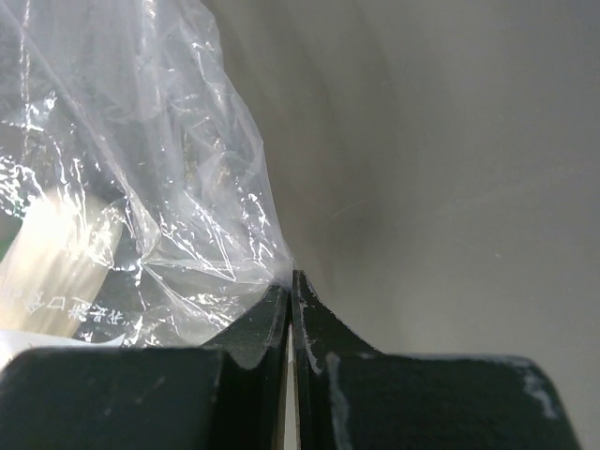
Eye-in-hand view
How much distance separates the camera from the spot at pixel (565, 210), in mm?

That's 134 millimetres.

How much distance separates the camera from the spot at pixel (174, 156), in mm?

That's 174 millimetres.

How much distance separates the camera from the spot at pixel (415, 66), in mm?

That's 137 millimetres.

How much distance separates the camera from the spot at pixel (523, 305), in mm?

That's 150 millimetres.

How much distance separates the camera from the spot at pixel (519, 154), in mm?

That's 134 millimetres.

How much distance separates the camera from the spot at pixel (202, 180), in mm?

That's 175 millimetres.

